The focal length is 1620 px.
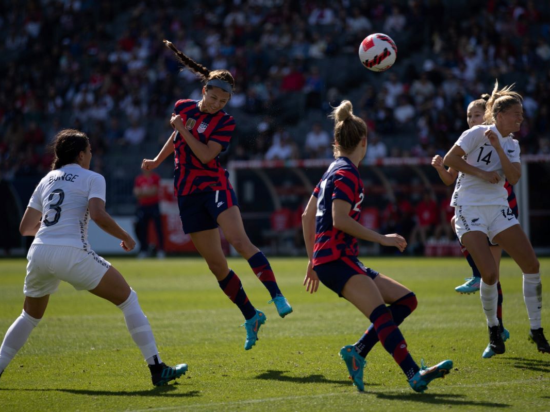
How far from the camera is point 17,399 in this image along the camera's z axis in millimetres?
11712

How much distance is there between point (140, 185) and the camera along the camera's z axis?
45144 millimetres

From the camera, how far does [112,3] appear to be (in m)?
67.7

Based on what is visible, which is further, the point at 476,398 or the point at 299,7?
the point at 299,7

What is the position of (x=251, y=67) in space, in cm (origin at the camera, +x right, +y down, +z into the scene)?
(-81, -471, 5516)

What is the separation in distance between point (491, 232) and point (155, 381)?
12.4 feet

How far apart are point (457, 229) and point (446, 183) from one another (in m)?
0.79

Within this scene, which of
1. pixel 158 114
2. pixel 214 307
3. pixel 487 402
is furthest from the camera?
pixel 158 114

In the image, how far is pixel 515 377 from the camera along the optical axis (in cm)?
1262

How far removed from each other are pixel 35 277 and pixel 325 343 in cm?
487

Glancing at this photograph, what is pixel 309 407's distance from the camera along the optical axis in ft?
35.1

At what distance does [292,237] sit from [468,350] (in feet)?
110

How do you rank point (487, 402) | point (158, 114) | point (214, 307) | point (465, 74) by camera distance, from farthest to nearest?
point (158, 114) > point (465, 74) > point (214, 307) > point (487, 402)

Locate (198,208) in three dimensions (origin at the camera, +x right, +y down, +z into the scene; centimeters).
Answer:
(-73, 3, 1559)

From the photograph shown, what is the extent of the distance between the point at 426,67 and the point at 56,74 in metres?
20.1

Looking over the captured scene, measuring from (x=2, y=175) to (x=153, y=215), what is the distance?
27.7ft

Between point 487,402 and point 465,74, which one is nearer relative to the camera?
point 487,402

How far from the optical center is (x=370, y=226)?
155 ft

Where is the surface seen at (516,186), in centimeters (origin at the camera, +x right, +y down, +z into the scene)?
(630, -52, 4225)

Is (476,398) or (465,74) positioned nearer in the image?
(476,398)

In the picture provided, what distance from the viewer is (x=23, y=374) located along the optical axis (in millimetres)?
13839

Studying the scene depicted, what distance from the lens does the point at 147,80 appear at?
60087 millimetres

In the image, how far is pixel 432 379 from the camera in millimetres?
11299
